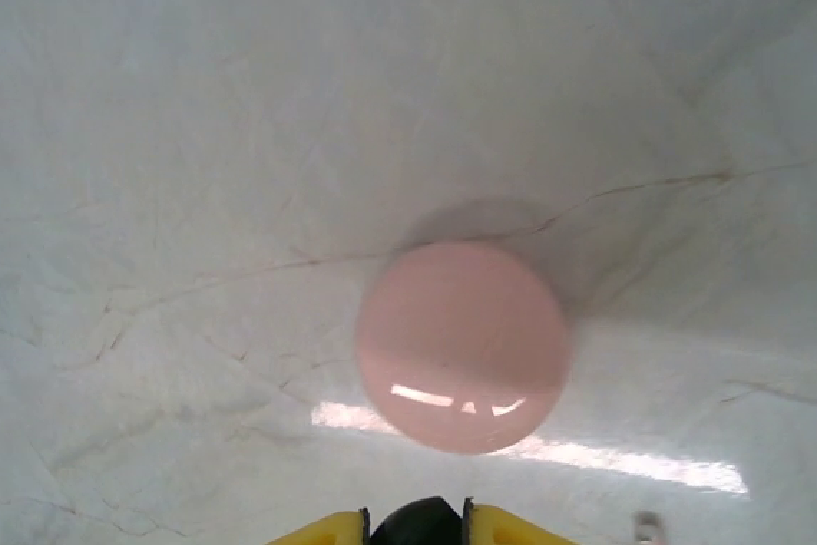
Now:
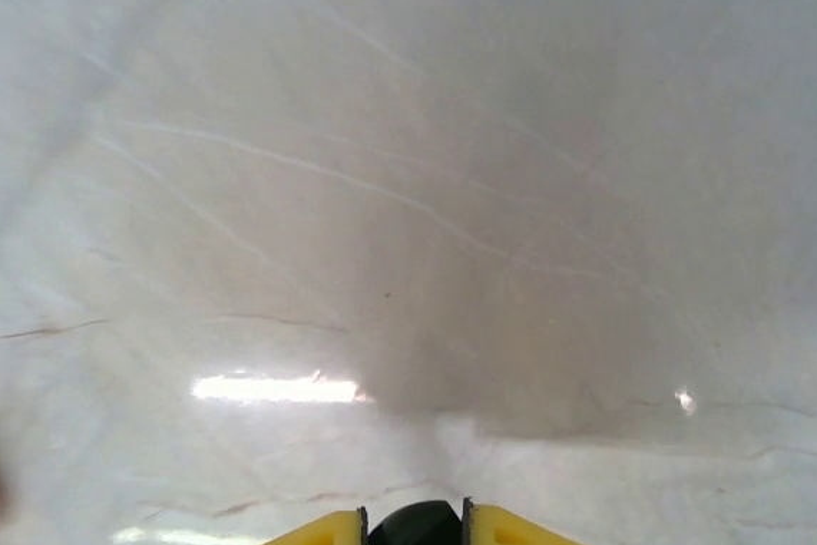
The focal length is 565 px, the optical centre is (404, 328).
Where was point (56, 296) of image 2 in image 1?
[754, 136]
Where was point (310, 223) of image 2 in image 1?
out of view
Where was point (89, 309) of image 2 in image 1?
[788, 151]
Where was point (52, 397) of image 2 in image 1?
[681, 252]
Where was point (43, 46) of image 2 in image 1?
out of view
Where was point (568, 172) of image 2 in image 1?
out of view
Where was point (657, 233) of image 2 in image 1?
out of view
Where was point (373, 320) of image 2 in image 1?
out of view
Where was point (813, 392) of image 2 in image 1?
out of view
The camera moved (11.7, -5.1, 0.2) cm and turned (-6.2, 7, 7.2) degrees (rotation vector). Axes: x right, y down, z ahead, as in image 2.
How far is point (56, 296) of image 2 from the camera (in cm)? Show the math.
Same point in image 1: (754, 136)
Lens distortion: small
With the camera's turn undone = (754, 136) rotated by (6.2, -7, -7.2) degrees = (649, 42)
Parallax in x = 649 - 56 = 593 px
Pixels from centre = 649 - 404 = 245 px
Depth = (focal length · move right - pixels from centre · move ahead) / parallax = (565 · 11.7 - 245 · 0.2) / 593 = (6610.5 - 49) / 593 = 6561.5 / 593 = 11.1 cm
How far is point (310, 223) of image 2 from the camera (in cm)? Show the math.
Same point in image 1: out of view, so can't triangulate
Depth by eye ≈ 9.5 cm
